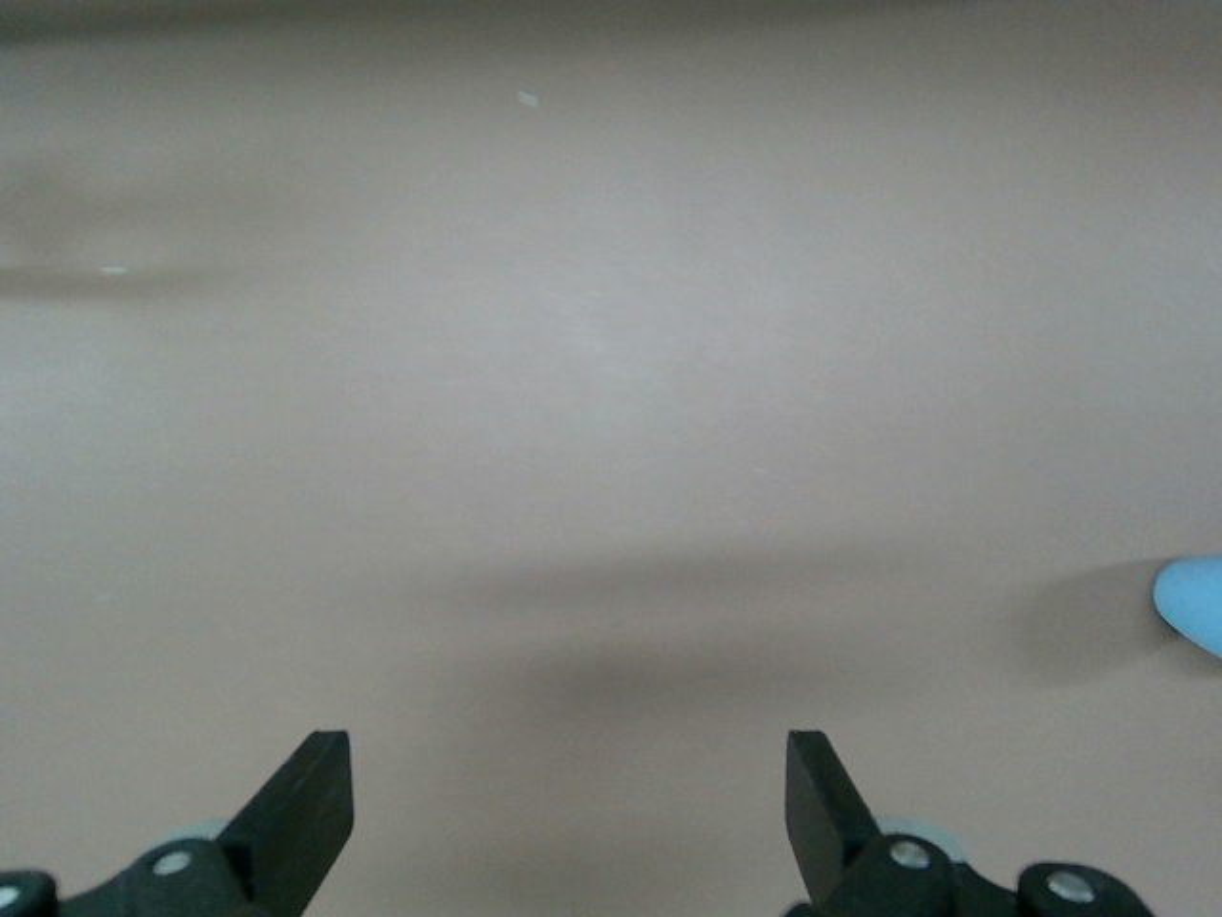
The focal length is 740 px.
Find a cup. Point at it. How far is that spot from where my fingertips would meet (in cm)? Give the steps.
Where the fingertips would meet: at (570, 746), depth ≈ 16.4 cm
Cup: at (1194, 604), depth ≈ 48.8 cm
Ahead = object depth - fingertip depth = 48.8 - 16.4 = 32.4 cm
Right of the fingertips ≈ 39.4 cm
Down from the fingertips ≈ 2.9 cm
Straight-line distance = √(ahead² + right² + down²) = √(32.4² + 39.4² + 2.9²) = 51.1 cm
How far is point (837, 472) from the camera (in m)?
0.537
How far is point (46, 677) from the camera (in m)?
0.567
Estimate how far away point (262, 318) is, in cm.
54.2
